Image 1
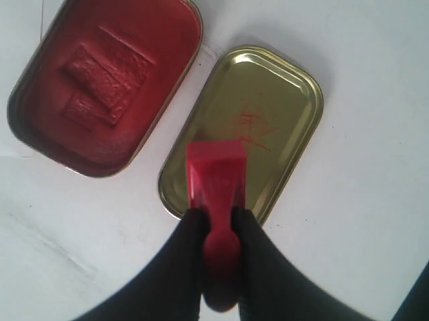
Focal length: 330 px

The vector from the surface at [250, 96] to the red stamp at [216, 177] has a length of one hundred forty-one millimetres.
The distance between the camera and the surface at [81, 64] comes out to two hundred sixteen millimetres.
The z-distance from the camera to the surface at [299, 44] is two hundred forty-two millimetres.
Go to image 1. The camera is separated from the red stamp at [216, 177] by one hundred eleven millimetres.
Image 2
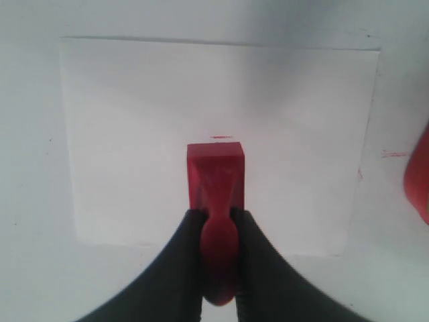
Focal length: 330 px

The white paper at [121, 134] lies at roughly one hundred sixty-six millimetres from the camera.
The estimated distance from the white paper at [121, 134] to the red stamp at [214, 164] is seventy-five millimetres.
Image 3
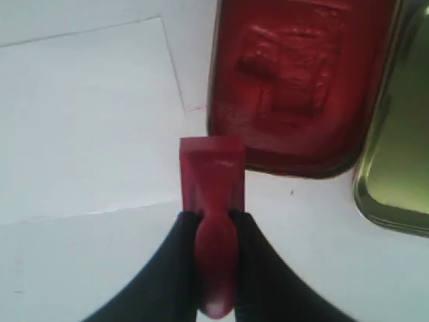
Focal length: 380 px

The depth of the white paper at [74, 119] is two hundred fifteen millimetres.
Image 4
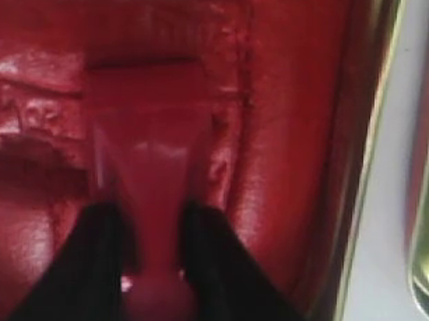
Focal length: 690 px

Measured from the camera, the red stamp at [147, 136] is one hundred one millimetres away.
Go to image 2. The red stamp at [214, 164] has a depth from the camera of one hundred nine millimetres.
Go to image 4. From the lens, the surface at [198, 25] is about one hundred nine millimetres away.
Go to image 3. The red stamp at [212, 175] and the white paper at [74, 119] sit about one hundred thirty-six millimetres from each other.
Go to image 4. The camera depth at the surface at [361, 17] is one hundred seventeen millimetres.
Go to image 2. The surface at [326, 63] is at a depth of one hundred fifty-three millimetres.
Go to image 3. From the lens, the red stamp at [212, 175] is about one hundred nine millimetres away.
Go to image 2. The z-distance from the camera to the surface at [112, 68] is one hundred fifty-seven millimetres.
